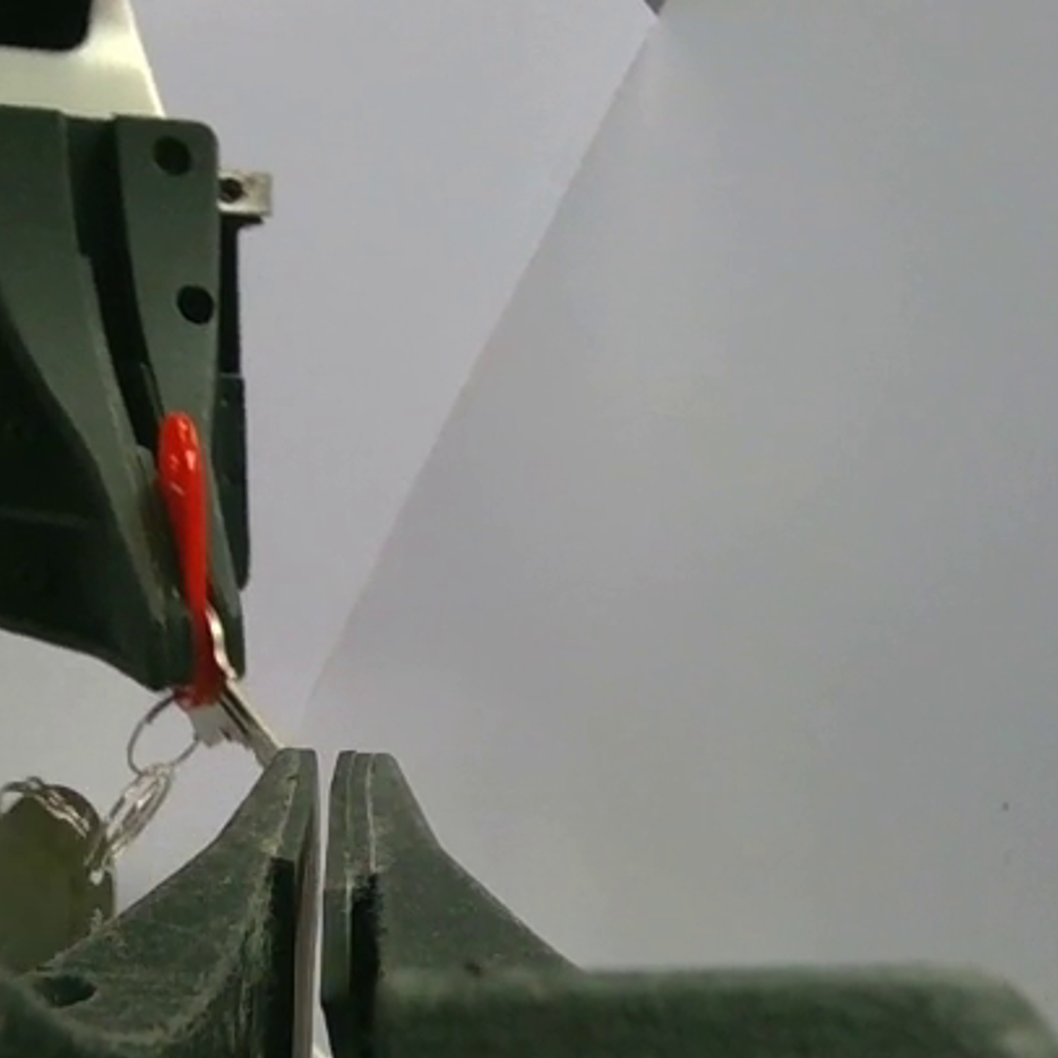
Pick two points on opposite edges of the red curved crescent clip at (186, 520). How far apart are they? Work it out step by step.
Actual span ≈ 4.6 cm
Endpoints: (176, 412), (203, 705)
Apparent span = √((203 - 176)² + (705 - 412)²) = 294 px
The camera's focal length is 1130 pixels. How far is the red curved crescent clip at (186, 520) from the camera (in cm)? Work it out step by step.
Distance = focal length · actual span / apparent span = 1130 · 4.6 / 294 = 17.7 cm
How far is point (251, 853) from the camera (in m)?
0.105
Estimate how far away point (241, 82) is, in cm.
77.0
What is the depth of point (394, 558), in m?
1.017
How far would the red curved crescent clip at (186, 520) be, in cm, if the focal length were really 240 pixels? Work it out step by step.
Distance = focal length · actual span / apparent span = 240 · 4.6 / 294 = 3.8 cm
